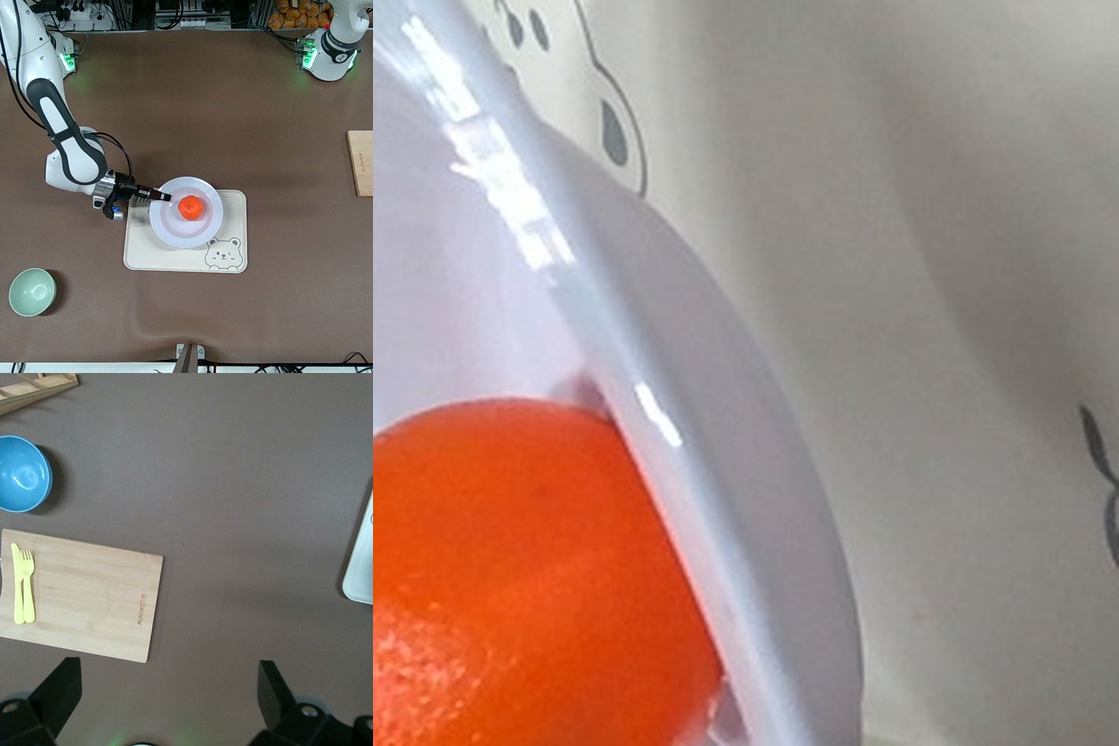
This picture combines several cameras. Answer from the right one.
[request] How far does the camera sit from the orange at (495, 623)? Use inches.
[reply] 6.9 inches
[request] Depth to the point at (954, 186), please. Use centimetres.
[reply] 18.7 centimetres
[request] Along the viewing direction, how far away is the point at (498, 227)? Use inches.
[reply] 8.8 inches
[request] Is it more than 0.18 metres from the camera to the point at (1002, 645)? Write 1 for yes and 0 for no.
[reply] 1
